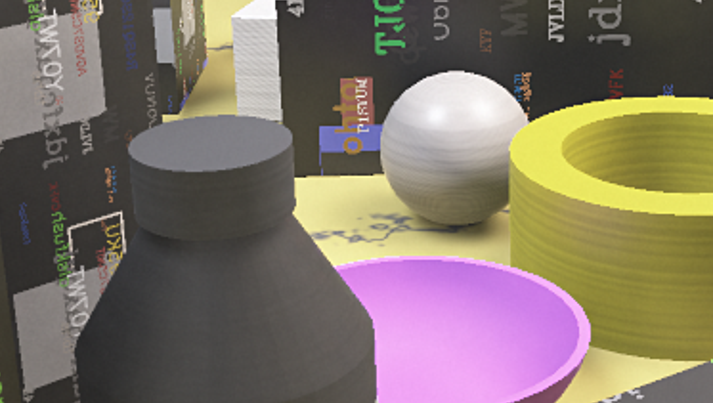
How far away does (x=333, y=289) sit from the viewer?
27.6cm

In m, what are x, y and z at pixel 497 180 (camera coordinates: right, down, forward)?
(0.050, -0.008, 0.529)

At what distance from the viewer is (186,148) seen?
267 mm

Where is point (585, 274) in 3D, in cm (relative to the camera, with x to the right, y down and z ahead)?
(7.0, 2.2, 45.7)

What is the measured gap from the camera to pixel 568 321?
42.9 cm

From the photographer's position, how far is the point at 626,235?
1.457 ft

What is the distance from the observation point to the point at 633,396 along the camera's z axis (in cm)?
35.8

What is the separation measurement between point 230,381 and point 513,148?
0.250 metres

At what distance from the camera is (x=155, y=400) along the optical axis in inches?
10.26

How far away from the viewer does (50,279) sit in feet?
1.051

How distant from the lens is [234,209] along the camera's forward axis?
0.852ft

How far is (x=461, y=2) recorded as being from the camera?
0.577m

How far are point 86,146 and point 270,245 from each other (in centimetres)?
6.8

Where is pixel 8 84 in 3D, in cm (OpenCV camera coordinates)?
(-7.1, -2.4, 30.1)
